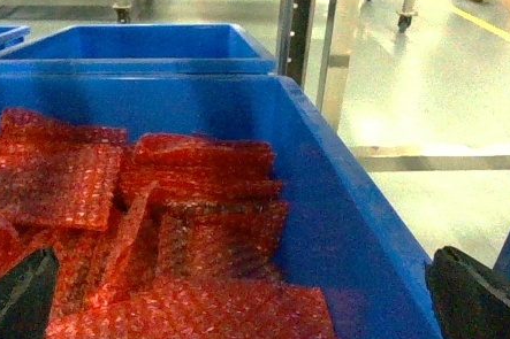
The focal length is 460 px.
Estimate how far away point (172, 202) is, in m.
0.41
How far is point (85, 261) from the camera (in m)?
0.34
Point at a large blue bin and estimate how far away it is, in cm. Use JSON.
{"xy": [89, 48], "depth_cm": 94.2}
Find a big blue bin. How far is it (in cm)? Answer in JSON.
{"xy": [342, 221], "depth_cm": 26.0}
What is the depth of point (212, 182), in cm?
42.6
